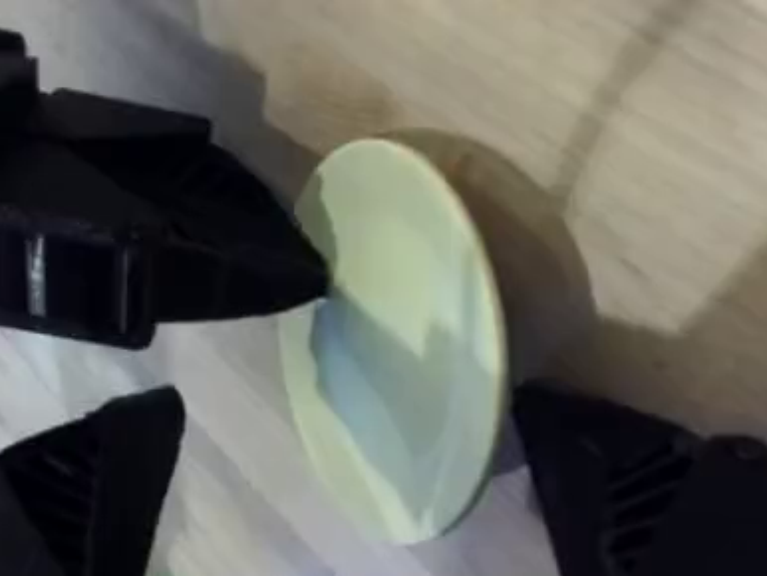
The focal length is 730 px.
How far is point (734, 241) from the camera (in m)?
0.161
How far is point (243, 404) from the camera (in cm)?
30.4
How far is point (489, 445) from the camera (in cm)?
17.2
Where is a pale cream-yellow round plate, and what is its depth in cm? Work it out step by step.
Position in the image: (394, 348)
Edge pixels: (393, 144), (393, 541)
Size in the image = 541 - 144 = 397 px
Actual size ~ 11.4 cm
Depth = focal length * actual size / size in the image = 730 * 11.4 / 397 = 21.0 cm
